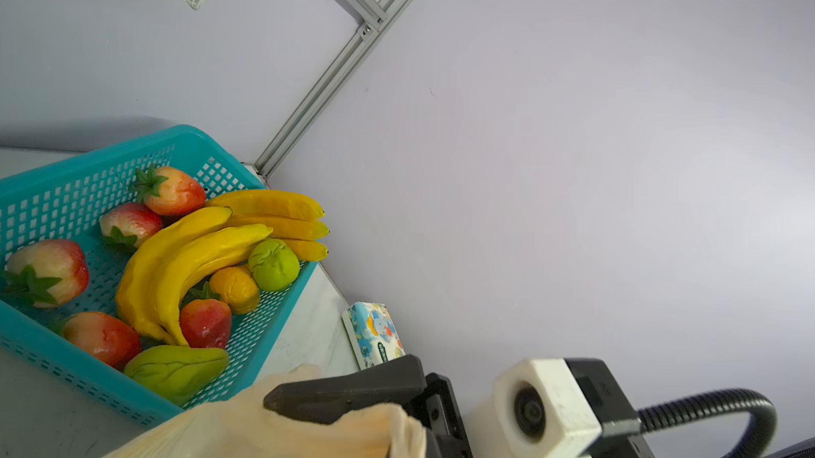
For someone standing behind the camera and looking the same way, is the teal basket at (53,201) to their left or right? left
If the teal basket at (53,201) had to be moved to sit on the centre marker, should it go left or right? right
